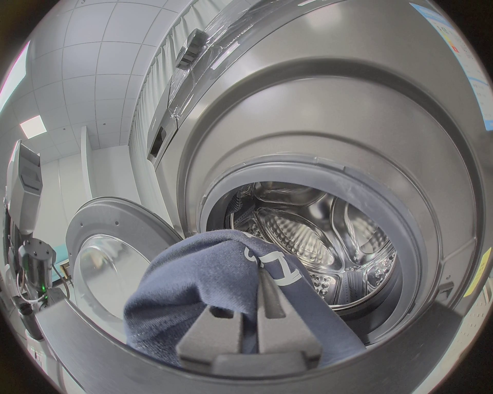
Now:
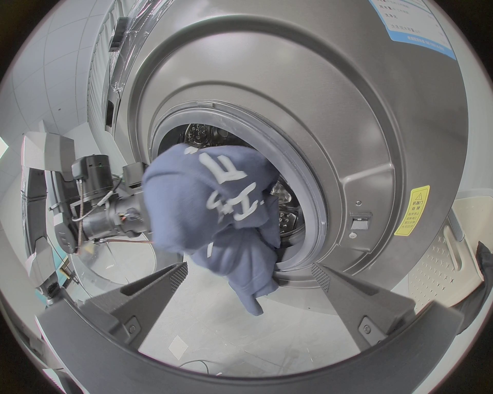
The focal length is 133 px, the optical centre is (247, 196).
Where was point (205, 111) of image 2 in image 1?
[327, 173]
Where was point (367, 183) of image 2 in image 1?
moved
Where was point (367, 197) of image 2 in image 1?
moved
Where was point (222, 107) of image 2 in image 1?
[356, 174]
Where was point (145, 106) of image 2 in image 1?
[211, 144]
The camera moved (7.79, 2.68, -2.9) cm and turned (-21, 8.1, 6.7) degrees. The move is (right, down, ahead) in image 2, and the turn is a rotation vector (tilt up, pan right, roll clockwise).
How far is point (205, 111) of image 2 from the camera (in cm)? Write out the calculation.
Match in image 1: (327, 173)
Lens distortion: too large to triangulate
Depth ≈ 10.7 cm
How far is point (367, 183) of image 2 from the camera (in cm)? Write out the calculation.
Match in image 1: it moved, so can't triangulate
Depth ≈ 8.1 cm
